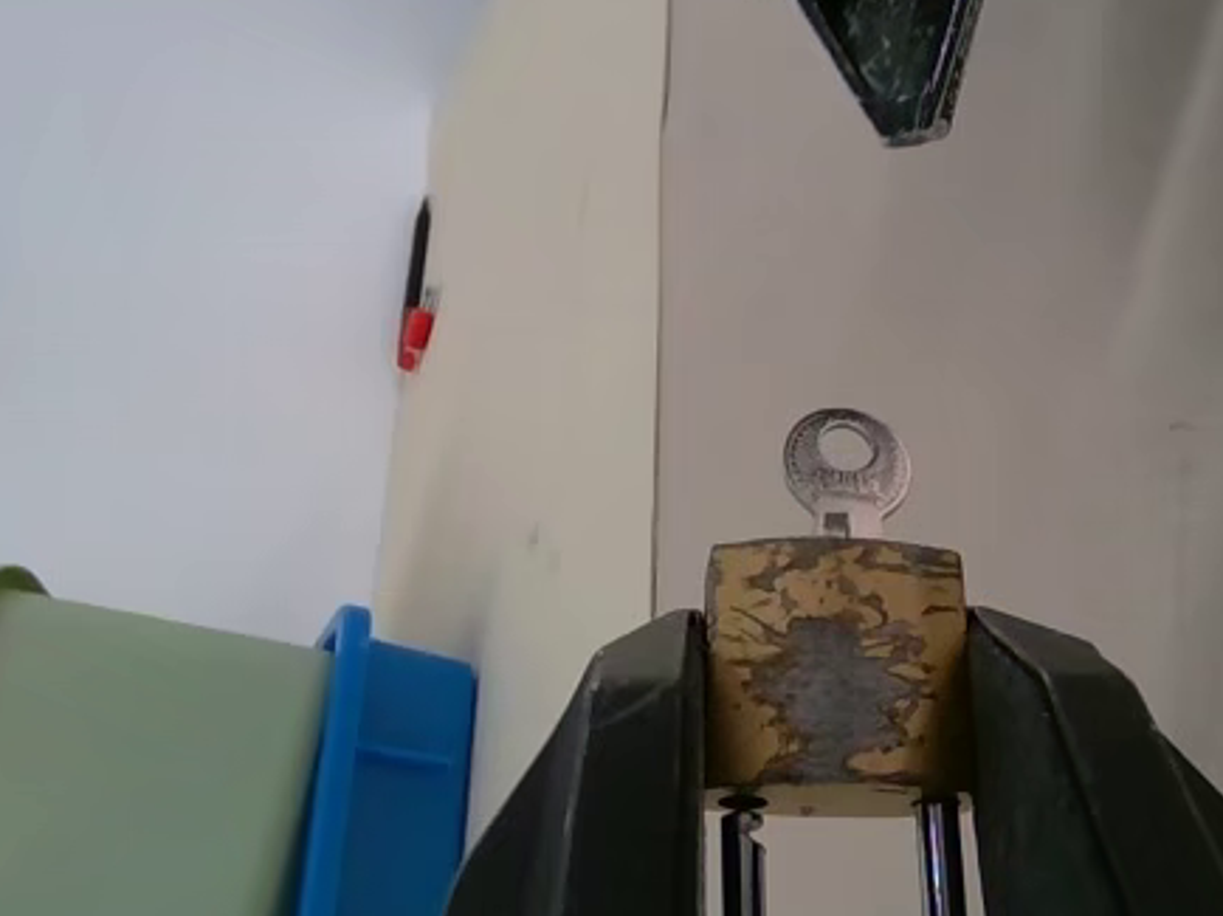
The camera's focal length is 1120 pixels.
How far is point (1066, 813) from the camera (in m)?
0.069
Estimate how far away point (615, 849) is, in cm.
6.5
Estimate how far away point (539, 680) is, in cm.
41.1
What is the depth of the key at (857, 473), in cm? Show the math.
Actual span ≈ 1.2 cm
Edges: (784, 473), (908, 473)
Span in the image = 908 − 784 = 124 px
Depth = focal length × actual span / span in the image = 1120 × 1.2 / 124 = 10.8 cm
